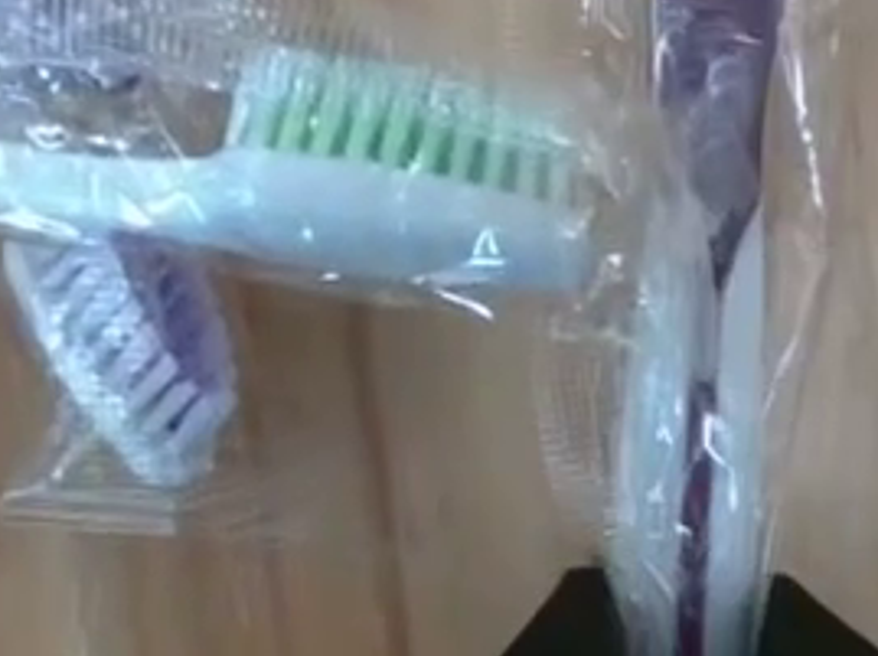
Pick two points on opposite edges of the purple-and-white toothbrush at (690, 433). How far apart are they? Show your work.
Physical size ≈ 1.3 cm
Endpoints: (620, 431), (757, 436)
Size in the image = sqrt((757 - 620)^2 + (436 - 431)^2) = 137 px
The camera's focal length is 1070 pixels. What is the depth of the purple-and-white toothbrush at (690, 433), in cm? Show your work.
Depth = focal length * physical size / size in the image = 1070 * 1.3 / 137 = 10.2 cm
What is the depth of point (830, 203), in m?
0.104
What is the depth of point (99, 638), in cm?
10.2
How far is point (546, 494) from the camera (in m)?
0.103
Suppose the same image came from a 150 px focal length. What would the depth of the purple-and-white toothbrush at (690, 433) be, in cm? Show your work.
Depth = focal length * physical size / size in the image = 150 * 1.3 / 137 = 1.4 cm
